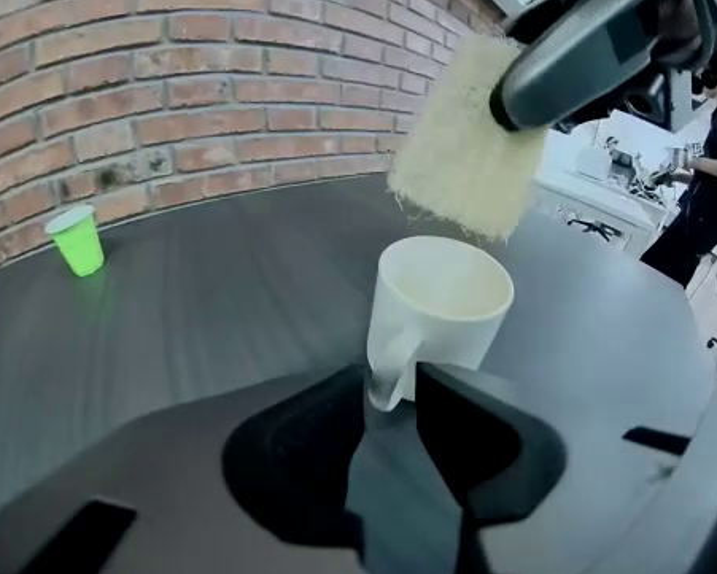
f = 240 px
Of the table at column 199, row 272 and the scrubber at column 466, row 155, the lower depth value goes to the scrubber.
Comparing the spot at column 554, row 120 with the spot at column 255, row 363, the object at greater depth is the spot at column 255, row 363.
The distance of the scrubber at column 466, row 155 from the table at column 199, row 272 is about 0.32 metres.
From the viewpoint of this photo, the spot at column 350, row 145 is 0.59 metres away.
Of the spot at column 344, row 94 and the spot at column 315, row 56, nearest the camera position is the spot at column 315, row 56.
